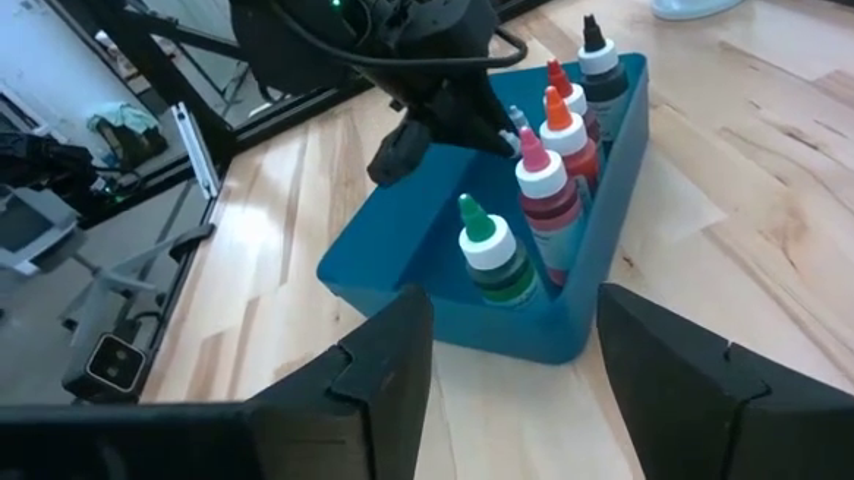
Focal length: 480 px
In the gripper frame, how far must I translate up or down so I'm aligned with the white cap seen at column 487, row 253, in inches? down 1.8 inches
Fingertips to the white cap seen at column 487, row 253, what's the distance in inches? 5.2 inches
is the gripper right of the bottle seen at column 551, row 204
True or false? false
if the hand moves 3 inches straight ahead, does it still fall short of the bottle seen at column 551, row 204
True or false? true
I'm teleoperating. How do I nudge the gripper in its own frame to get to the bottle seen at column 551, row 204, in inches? right 1.4 inches, then down 1.2 inches, then forward 6.4 inches
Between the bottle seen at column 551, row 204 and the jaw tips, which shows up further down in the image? the jaw tips
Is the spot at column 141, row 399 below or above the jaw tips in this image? below
